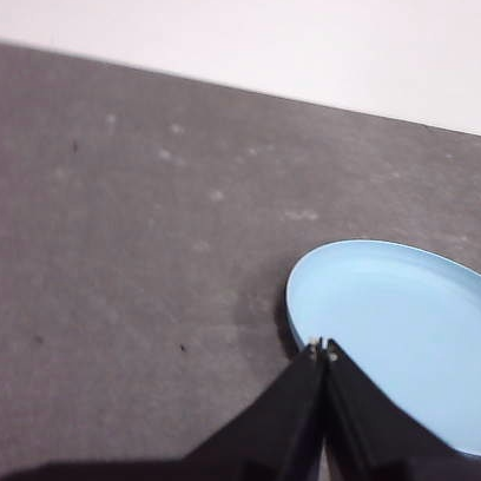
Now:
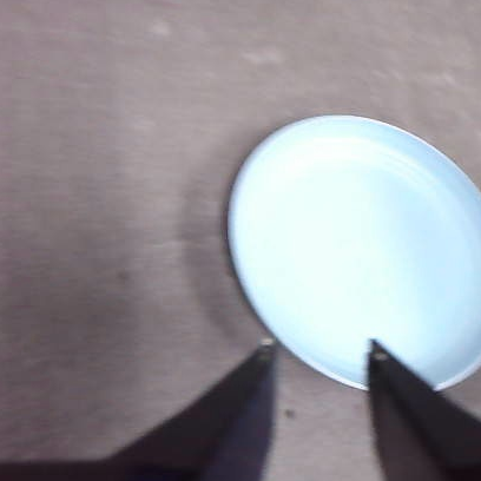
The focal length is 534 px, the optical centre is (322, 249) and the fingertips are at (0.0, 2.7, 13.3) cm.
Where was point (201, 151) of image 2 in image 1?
[253, 267]
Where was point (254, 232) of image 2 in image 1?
[307, 321]
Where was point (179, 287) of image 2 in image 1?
[237, 361]
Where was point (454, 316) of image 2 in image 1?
out of view
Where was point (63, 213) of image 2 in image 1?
[127, 299]
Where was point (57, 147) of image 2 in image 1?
[127, 256]
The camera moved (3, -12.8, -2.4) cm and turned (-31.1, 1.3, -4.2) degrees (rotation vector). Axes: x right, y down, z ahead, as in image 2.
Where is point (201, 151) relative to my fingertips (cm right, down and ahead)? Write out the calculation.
Match in image 1: (253, 267)
Lens distortion: small
Corrected for the turn = (253, 267) rotated by (31.1, -1.3, 4.2) degrees = (240, -56)
Disparity in y = -56 − 151 = -207 px
Pixels from centre = -56 − 249 = -305 px
Depth = (focal length × move down − pixels from centre × move ahead) ÷ disparity = (534 × (-12.8) − (-305) × (-2.4)) ÷ (-207) = (-6835.2 − 732) ÷ (-207) = -7567.2 ÷ (-207) = 36.6 cm
Right of the camera = (x − centre x) × depth ÷ focal length = (201 − 322) × 36.6 ÷ 534 = -8.3 cm
Down from the camera = (y − centre y) × depth ÷ focal length = (151 − 249) × 36.6 ÷ 534 = -6.7 cm
From the fingertips = (right, down, depth) − fingertips = (-8.3, -6.7, 36.6) − (0.0, 2.7, 13.3) = (-8.3, -9.4, 23.3) cm
Between the fingers? no
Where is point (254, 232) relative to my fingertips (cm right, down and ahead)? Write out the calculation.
Match in image 1: (307, 321)
Lens distortion: small
Corrected for the turn = (307, 321) rotated by (31.1, -1.3, 4.2) degrees = (299, 16)
Disparity in y = 16 − 232 = -216 px
Pixels from centre = 16 − 249 = -233 px
Depth = (focal length × move down − pixels from centre × move ahead) ÷ disparity = (534 × (-12.8) − (-233) × (-2.4)) ÷ (-216) = (-6835.2 − 559.2) ÷ (-216) = -7394.4 ÷ (-216) = 34.2 cm
Right of the camera = (x − centre x) × depth ÷ focal length = (254 − 322) × 34.2 ÷ 534 = -4.4 cm
Down from the camera = (y − centre y) × depth ÷ focal length = (232 − 249) × 34.2 ÷ 534 = -1.1 cm
From the fingertips = (right, down, depth) − fingertips = (-4.4, -1.1, 34.2) − (0.0, 2.7, 13.3) = (-4.4, -3.8, 20.9) cm
Between the fingers? no
